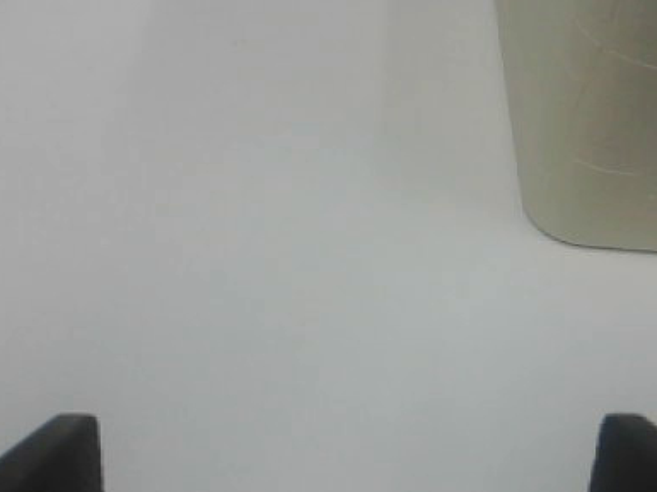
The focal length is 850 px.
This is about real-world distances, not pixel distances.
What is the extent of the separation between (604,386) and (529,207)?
0.112 metres

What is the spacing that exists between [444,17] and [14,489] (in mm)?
549

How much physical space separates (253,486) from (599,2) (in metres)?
0.254

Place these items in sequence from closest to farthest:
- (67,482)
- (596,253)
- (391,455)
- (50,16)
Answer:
(67,482)
(391,455)
(596,253)
(50,16)

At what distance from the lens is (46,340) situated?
407 millimetres

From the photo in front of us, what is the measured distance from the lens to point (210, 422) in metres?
0.385

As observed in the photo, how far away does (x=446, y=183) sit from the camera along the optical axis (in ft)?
1.615

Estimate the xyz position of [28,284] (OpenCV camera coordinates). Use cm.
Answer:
(-14.8, 1.9, 42.7)

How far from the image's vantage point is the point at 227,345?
1.351 feet

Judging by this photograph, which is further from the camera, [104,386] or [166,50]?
[166,50]

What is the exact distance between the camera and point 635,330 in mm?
433

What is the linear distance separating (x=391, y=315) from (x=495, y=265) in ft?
0.221

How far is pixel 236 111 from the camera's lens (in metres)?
0.520

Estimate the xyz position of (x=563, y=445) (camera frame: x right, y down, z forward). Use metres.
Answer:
(0.107, 0.091, 0.388)

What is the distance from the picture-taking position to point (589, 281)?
0.451 m

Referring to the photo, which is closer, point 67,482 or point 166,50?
point 67,482

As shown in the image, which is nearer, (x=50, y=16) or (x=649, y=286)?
(x=649, y=286)

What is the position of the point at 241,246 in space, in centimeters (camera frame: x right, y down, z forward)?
(-4.6, 0.0, 45.2)

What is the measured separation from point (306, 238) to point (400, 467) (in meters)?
0.138

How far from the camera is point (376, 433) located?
15.20 inches

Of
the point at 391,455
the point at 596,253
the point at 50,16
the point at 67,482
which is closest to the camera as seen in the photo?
the point at 67,482

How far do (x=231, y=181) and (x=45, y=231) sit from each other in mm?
102

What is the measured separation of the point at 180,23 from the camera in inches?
22.56
